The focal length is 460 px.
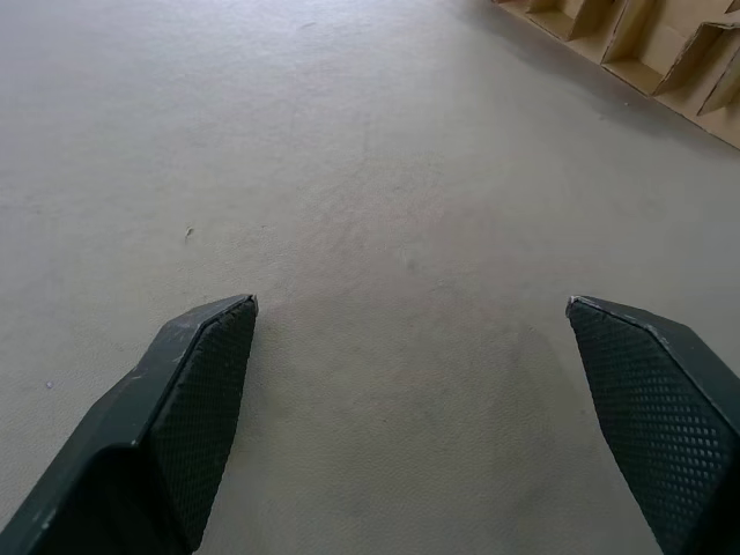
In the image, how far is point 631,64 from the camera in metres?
0.186

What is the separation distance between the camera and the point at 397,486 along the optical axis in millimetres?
88

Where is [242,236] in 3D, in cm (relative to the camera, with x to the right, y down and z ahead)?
(-3.4, -1.2, 12.2)

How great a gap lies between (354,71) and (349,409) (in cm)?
13.3

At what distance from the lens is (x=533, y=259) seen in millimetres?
123

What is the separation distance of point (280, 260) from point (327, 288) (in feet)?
0.049

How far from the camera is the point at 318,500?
86 millimetres

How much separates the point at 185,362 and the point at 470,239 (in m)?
0.084

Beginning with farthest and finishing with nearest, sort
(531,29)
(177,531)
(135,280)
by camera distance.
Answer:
(531,29), (135,280), (177,531)

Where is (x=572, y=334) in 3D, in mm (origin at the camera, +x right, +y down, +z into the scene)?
(49, 13, 110)

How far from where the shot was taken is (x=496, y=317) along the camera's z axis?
0.367 feet

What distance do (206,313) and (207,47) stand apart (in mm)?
138

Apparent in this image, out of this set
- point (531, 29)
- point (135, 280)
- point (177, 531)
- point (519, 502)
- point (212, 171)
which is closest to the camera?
point (177, 531)

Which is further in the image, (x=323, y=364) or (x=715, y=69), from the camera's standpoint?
(x=715, y=69)

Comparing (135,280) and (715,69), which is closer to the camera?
(135,280)

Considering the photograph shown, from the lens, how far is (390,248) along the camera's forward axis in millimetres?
123

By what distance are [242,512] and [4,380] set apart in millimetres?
58

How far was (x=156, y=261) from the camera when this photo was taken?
0.115 m

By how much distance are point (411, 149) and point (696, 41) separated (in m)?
0.114

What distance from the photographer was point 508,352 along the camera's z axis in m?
0.106

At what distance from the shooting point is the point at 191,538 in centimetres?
6.6

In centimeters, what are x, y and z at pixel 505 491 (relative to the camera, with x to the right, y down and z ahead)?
(2.7, 4.1, 8.8)

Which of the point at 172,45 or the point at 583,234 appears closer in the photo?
the point at 583,234
